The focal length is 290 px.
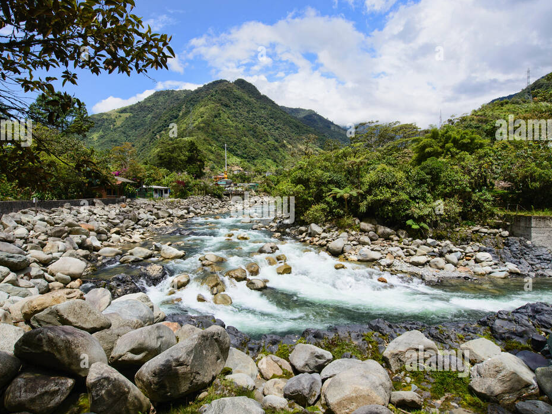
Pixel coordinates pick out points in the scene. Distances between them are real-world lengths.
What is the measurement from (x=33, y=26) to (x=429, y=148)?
25.7 metres

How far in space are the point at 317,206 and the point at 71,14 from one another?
16597mm

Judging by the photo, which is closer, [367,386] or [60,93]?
[60,93]

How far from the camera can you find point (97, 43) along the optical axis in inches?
103

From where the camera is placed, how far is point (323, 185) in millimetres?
18786

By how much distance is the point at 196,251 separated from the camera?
14.6 metres

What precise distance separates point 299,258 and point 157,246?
23.3 feet

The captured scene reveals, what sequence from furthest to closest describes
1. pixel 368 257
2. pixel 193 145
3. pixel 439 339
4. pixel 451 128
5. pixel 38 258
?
pixel 193 145, pixel 451 128, pixel 368 257, pixel 38 258, pixel 439 339

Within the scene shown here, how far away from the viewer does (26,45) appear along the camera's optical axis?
2332mm

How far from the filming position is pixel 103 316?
4662 mm

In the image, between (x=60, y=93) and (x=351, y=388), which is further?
(x=351, y=388)

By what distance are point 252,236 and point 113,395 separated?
602 inches

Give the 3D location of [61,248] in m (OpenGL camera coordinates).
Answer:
(-8.87, -1.77, -11.42)

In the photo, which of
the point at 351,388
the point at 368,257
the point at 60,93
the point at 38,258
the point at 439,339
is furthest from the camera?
the point at 368,257

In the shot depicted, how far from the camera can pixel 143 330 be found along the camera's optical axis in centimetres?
422

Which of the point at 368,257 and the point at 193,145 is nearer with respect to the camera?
the point at 368,257

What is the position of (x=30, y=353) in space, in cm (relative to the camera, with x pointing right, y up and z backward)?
(-309, -185, -332)

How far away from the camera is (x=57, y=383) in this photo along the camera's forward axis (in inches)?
128

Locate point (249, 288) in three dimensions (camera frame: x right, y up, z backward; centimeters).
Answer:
(-94, -292, -987)

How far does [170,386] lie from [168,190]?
36.1 meters

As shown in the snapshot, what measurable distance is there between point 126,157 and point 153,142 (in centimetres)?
4847

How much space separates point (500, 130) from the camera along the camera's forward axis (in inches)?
986

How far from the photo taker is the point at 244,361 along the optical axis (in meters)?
5.00
